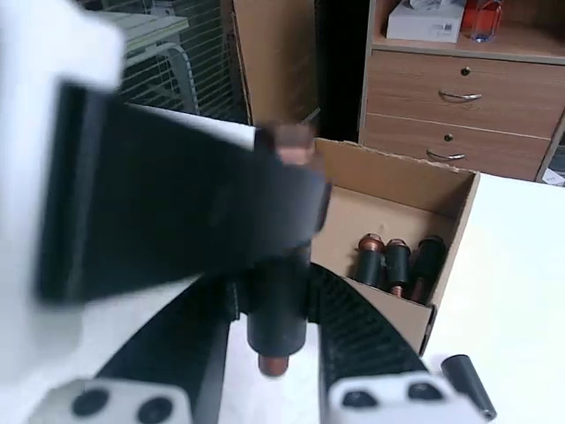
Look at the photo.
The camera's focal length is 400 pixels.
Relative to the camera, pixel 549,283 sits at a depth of 303 mm.
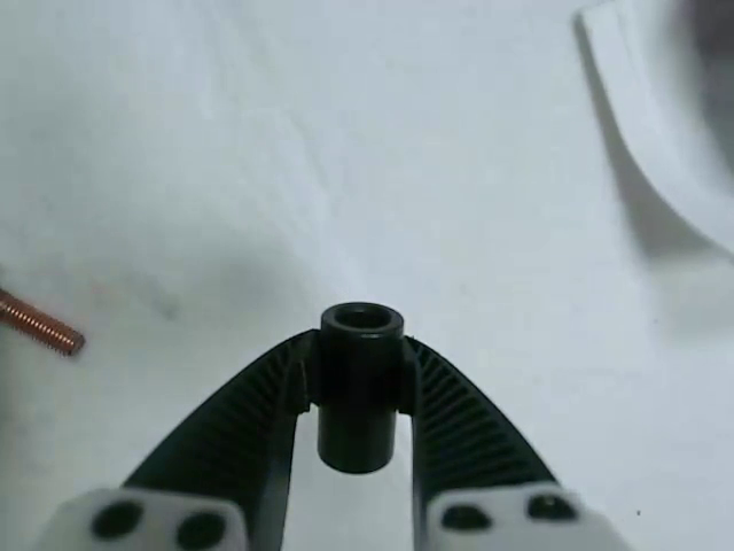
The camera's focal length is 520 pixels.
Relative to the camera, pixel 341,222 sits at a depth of 185 mm.
